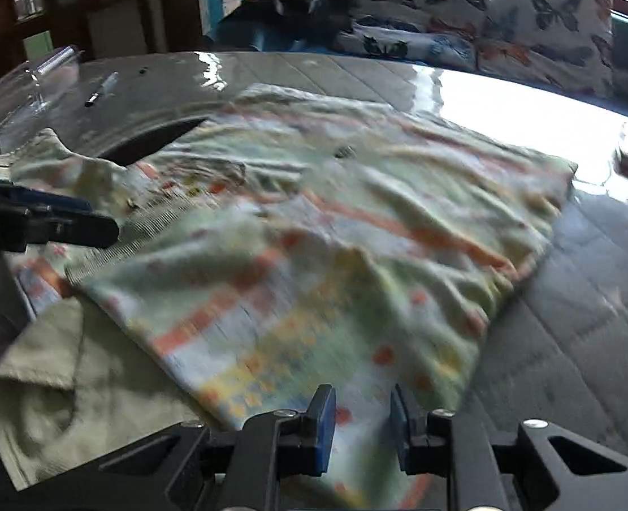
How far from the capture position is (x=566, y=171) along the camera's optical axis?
288mm

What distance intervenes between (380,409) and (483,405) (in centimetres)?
4.8

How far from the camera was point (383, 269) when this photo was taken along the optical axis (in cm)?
21.7

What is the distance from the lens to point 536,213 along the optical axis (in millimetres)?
258

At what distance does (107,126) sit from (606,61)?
5.978 ft

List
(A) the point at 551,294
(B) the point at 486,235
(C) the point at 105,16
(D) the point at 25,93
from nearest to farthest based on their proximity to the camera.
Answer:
(A) the point at 551,294, (B) the point at 486,235, (D) the point at 25,93, (C) the point at 105,16

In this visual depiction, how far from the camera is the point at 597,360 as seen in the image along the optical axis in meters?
0.177

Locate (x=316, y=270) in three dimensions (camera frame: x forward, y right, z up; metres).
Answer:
(0.223, 0.001, -0.008)

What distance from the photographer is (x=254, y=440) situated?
8.0 cm

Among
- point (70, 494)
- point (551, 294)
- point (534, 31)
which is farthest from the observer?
point (534, 31)

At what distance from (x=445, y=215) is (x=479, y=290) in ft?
0.252

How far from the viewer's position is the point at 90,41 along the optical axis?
2.601 m

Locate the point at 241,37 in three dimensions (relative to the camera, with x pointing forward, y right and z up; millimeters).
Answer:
(1380, -281, 799)

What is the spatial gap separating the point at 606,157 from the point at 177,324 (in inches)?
15.85

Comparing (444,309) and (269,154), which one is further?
(269,154)

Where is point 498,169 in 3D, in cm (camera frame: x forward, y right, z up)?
(30.5, 14.4, 7.1)

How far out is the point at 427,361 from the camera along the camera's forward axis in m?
0.176

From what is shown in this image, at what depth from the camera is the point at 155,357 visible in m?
0.186

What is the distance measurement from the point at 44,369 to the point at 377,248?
0.640ft

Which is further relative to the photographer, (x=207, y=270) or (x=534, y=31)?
(x=534, y=31)

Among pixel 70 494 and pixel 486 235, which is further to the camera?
pixel 486 235

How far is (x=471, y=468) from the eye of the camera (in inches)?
2.54

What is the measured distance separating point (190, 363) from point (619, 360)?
220 mm
